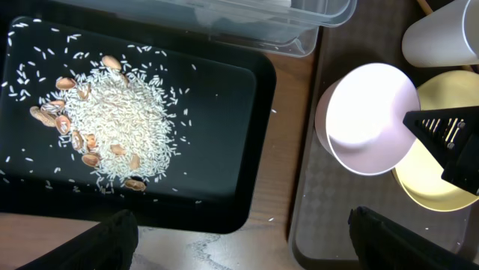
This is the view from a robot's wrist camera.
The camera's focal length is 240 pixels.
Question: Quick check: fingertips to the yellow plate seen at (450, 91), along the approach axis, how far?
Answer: Estimated 0.245 m.

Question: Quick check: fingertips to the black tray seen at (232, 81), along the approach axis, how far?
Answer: Estimated 0.202 m.

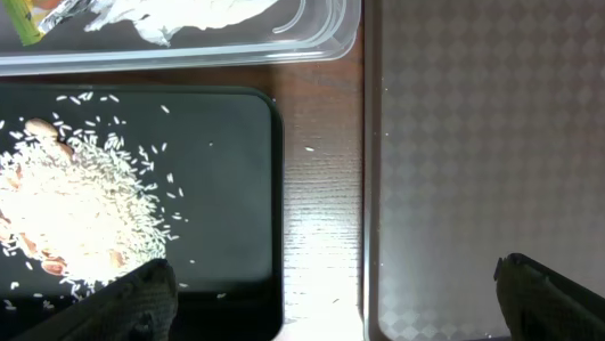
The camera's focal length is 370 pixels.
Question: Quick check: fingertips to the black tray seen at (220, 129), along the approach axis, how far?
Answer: Estimated 0.168 m.

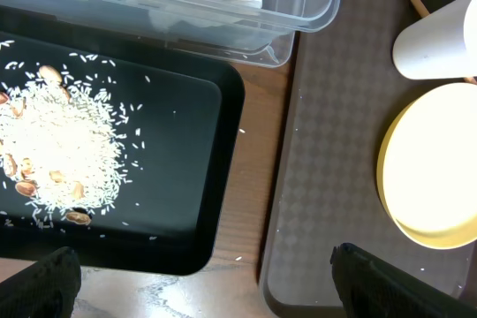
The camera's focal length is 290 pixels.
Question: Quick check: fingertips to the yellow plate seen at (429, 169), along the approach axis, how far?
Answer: Estimated 0.220 m.

